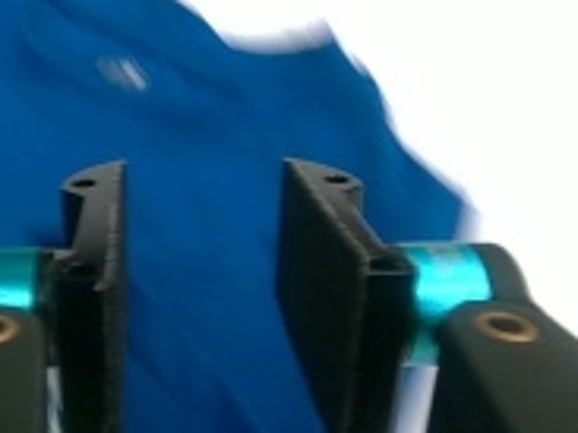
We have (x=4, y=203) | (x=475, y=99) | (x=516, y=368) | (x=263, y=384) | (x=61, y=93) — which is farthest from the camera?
(x=475, y=99)

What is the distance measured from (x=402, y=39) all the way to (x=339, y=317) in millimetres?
182

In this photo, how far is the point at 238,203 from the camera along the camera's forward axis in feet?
0.66

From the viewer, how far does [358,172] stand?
0.20 metres

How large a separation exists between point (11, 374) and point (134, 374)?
11.1 cm

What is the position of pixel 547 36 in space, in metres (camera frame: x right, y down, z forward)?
(0.086, -0.062, 0.260)

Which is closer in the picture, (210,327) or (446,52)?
(210,327)

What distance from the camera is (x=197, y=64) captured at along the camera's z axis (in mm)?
228

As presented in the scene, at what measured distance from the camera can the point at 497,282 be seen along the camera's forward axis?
0.09m

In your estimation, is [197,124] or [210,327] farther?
[197,124]

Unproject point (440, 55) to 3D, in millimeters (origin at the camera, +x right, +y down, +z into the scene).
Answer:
(49, -55, 250)

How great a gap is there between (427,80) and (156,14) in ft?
0.31

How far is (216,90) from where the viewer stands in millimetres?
222

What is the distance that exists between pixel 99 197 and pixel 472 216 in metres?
0.14

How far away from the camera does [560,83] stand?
0.25m

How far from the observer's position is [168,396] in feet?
0.55

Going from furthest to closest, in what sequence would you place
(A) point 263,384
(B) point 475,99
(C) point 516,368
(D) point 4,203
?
(B) point 475,99 → (D) point 4,203 → (A) point 263,384 → (C) point 516,368

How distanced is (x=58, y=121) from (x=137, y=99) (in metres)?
0.03

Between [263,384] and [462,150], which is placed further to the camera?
[462,150]

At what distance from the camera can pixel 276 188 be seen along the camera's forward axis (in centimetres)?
20.3

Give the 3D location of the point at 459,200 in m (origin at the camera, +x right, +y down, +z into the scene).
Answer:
(0.045, -0.004, 0.206)

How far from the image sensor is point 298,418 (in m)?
0.17
